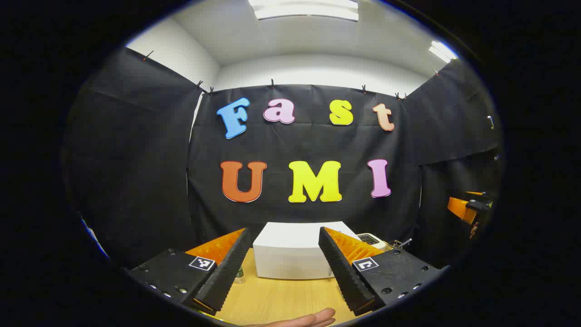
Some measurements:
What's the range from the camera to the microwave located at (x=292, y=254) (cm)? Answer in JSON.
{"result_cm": 40.2}
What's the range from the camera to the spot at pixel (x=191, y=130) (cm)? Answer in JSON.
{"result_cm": 87.0}
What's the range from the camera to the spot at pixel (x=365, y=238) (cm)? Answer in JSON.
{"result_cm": 57.2}
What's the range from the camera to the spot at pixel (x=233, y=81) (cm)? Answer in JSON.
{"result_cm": 136.9}
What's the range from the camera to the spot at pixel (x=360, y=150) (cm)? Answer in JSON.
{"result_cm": 89.3}
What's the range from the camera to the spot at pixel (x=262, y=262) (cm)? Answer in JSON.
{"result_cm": 40.4}
